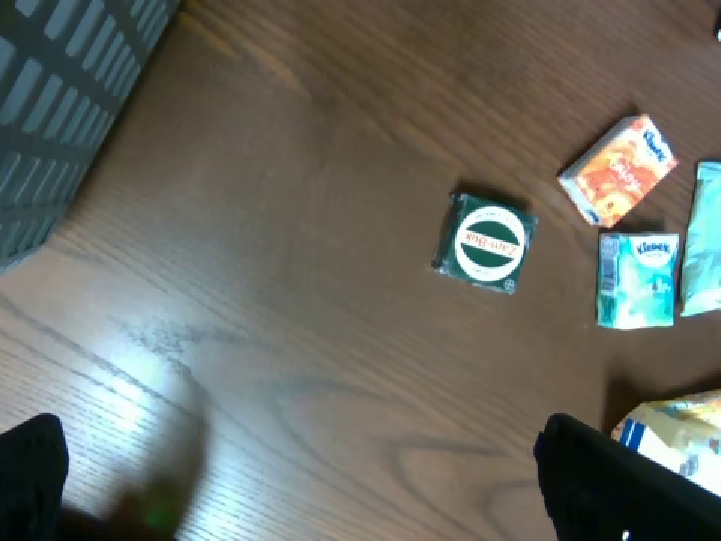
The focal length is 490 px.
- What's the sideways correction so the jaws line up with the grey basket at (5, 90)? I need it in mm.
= 102 left
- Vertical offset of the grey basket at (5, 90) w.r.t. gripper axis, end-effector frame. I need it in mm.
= 54 up
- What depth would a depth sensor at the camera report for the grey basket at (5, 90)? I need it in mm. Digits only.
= 170
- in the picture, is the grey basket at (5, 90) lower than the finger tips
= no
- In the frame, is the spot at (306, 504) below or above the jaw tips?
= below
